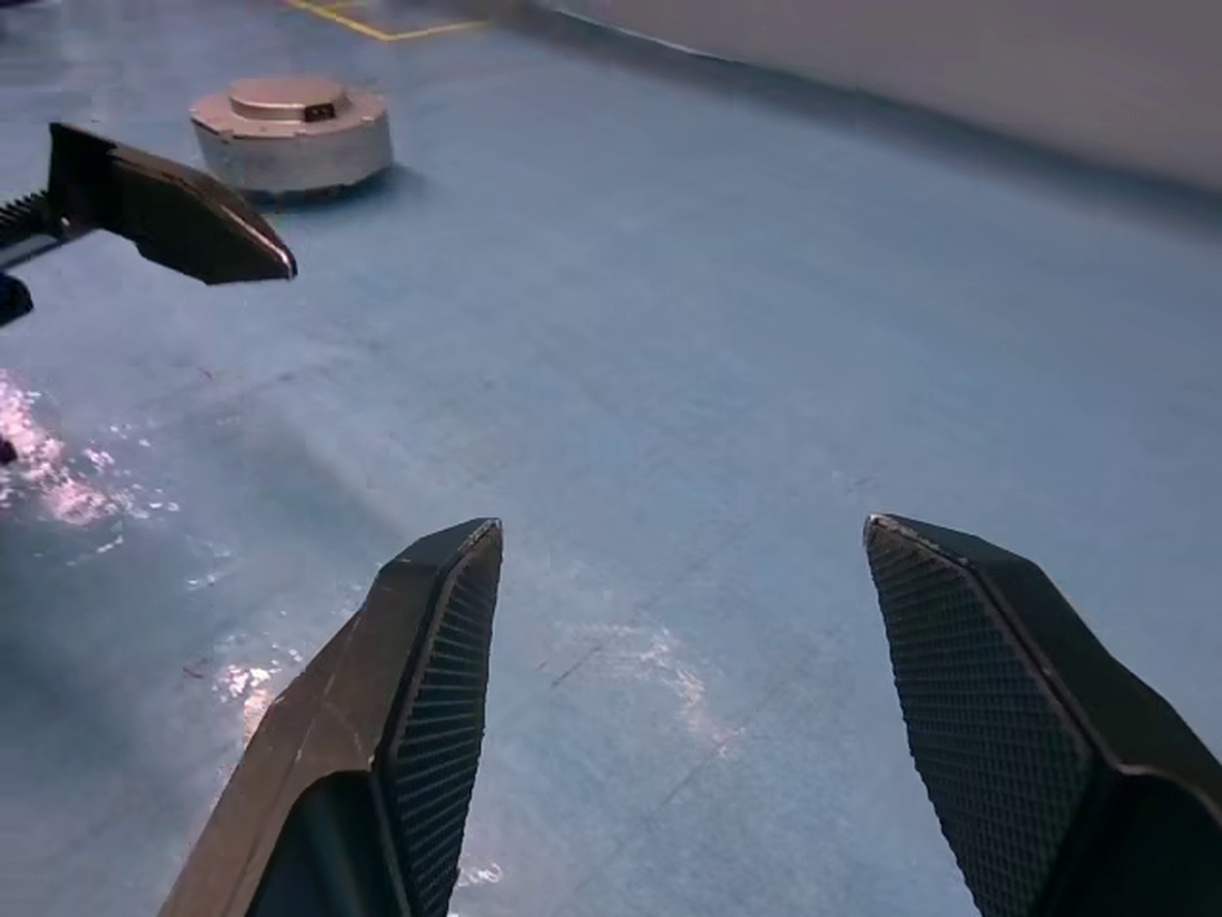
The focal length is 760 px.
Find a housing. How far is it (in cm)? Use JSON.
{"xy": [298, 165], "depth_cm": 41.2}
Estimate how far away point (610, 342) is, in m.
0.34
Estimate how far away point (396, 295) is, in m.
0.38
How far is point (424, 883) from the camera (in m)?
0.07
